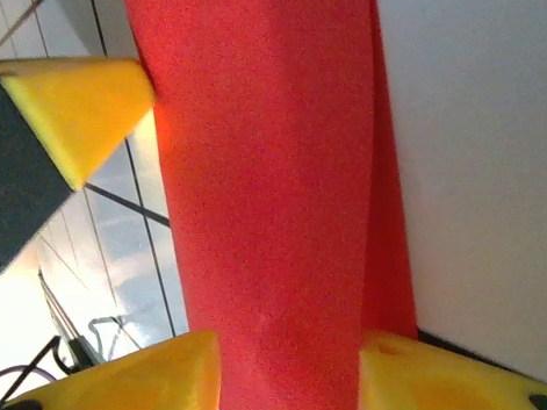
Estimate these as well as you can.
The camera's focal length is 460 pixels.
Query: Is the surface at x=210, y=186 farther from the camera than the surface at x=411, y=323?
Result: Yep
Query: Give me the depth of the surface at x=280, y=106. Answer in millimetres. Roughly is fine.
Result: About 94 mm
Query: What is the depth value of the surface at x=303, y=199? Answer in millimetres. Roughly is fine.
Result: About 97 mm
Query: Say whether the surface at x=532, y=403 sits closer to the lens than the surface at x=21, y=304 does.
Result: Yep
